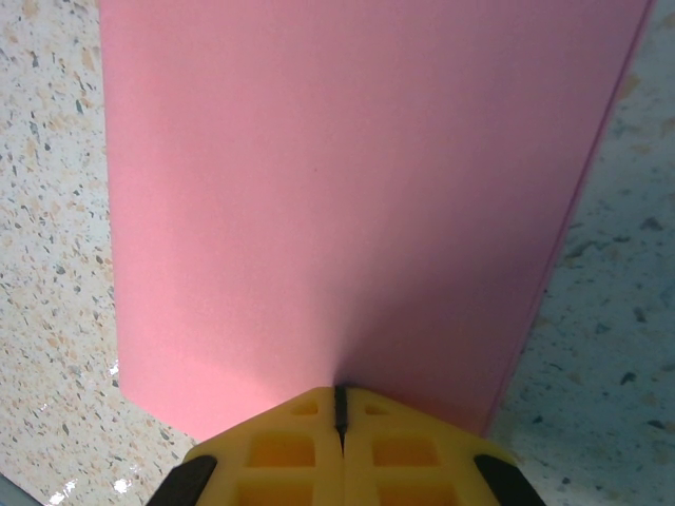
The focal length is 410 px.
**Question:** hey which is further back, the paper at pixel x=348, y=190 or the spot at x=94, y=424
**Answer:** The spot at x=94, y=424.

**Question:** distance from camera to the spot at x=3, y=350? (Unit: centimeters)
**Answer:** Around 16.0 centimeters.

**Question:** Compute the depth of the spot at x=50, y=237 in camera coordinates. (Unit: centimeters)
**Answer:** Around 12.3 centimeters.

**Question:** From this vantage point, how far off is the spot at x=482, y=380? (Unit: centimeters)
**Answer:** Around 7.7 centimeters.

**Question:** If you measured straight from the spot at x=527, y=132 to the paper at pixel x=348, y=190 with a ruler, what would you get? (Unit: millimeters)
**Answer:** Around 31 millimeters.

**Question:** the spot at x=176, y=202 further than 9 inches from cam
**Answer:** No.

